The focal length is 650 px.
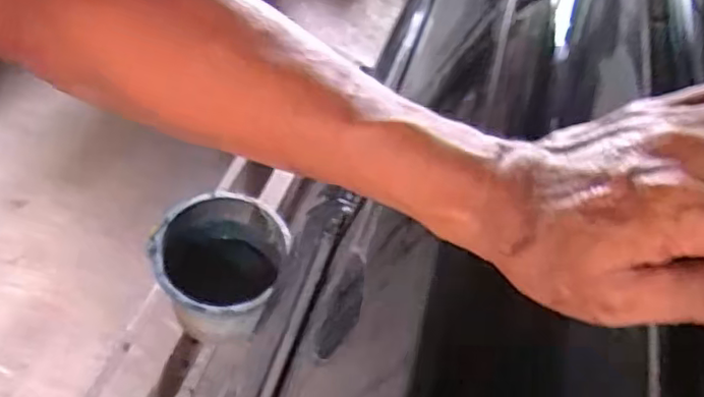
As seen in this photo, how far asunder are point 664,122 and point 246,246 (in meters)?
1.15

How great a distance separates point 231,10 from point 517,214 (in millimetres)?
151

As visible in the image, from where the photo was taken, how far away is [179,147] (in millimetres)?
1862

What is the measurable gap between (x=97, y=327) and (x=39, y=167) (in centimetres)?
46.5

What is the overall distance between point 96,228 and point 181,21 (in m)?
1.57

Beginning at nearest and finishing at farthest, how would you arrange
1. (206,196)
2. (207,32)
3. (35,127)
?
(207,32) < (206,196) < (35,127)

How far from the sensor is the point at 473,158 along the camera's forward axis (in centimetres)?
27.7

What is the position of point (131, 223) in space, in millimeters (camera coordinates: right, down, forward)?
(-602, 68, 1763)

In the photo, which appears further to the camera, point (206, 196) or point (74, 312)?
point (74, 312)

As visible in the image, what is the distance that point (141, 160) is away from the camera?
6.042ft

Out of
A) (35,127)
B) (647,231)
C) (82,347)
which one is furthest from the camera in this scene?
(35,127)

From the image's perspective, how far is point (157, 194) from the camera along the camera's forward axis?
5.972ft

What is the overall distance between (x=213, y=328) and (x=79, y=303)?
57.8cm

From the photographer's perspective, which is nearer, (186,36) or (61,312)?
(186,36)

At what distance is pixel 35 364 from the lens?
4.957 ft

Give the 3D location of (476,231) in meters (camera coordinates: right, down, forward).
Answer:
(0.053, 0.014, 0.275)

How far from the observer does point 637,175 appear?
0.24 m

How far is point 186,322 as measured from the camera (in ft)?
4.10

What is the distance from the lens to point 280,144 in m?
0.29

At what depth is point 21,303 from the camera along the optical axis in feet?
5.16

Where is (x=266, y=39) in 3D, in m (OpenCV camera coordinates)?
(-0.038, -0.071, 0.286)

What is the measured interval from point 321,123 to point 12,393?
4.872ft
